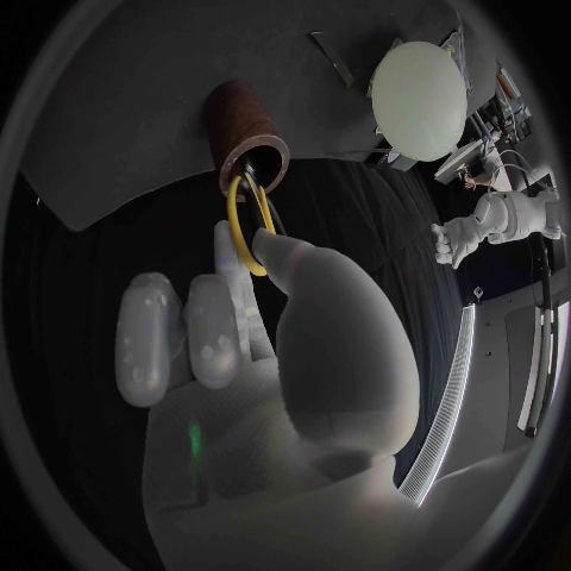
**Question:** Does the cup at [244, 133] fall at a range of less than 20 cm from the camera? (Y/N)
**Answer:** Y

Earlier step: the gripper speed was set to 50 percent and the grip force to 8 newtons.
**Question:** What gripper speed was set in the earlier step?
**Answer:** The gripper speed was set to 50 percent.

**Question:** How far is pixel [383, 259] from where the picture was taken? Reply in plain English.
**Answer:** The z-distance from the camera to pixel [383, 259] is 89.2 cm.

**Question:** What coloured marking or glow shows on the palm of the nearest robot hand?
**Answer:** There is a small green glowing streak on the palm.

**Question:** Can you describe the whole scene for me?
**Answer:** A pale grey robot hand reaches toward a dark table, with its fingers close to a yellow loop-shaped handle at the mouth of a brown cylindrical container. A pale round disc and another robot hand can be seen to the right. The view is curved and dark around the edges, as if taken through a fisheye lens.

